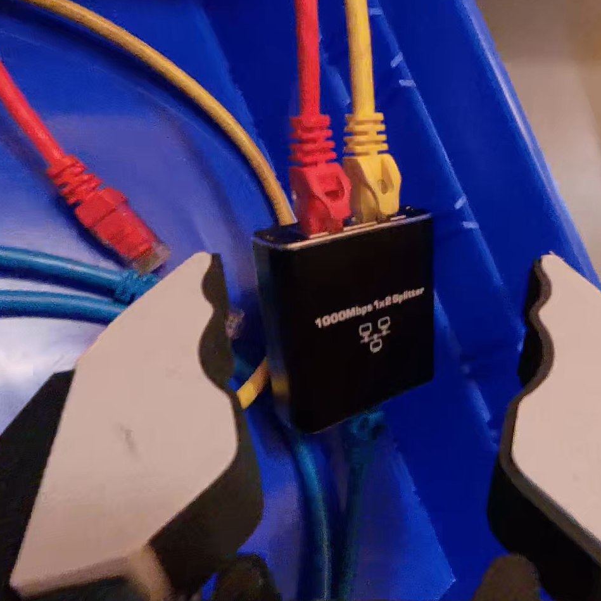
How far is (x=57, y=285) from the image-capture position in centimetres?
16.9

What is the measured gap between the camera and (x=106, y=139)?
7.35 inches

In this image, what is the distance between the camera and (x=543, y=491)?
6.3 centimetres

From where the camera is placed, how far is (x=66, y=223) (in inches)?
6.89

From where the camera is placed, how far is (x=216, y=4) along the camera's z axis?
0.677ft

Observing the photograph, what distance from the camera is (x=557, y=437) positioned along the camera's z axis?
7.0 centimetres

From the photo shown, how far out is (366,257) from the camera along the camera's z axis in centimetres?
13.8

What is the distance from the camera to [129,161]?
188 millimetres

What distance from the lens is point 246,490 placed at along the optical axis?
0.074 m
